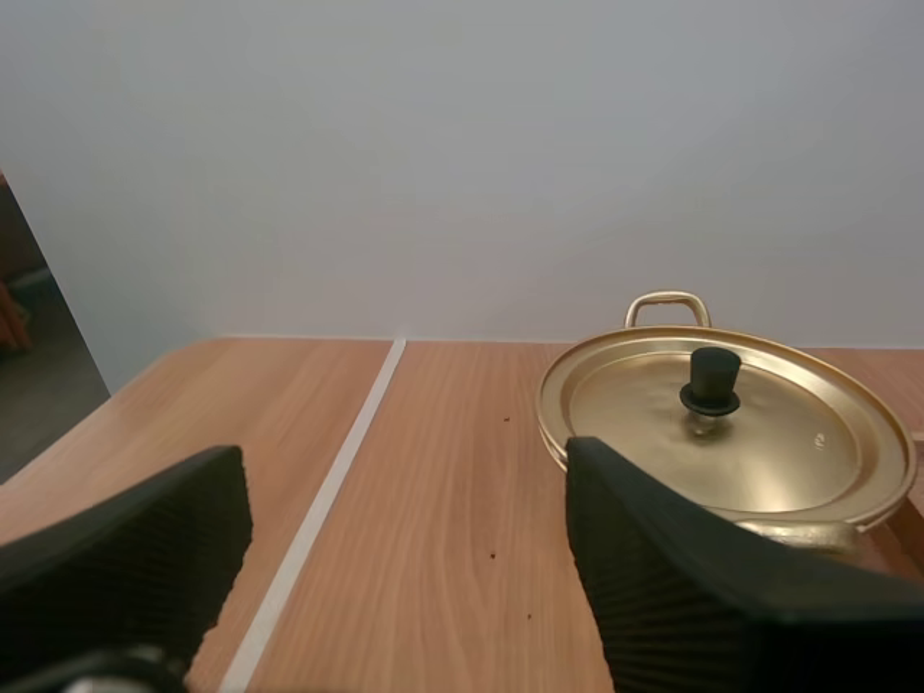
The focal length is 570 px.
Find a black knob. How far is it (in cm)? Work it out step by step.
Pixel: (708, 396)
Endpoints: (710, 347), (710, 415)
Span in the image = 415 - 347 = 68 px
Actual span: about 3.3 cm
Distance from the camera = focal length * actual span / span in the image = 570 * 3.3 / 68 = 27.7 cm
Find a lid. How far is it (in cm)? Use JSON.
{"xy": [755, 429], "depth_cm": 26.3}
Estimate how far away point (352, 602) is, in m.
0.280
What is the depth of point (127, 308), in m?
0.560
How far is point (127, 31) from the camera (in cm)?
42.7
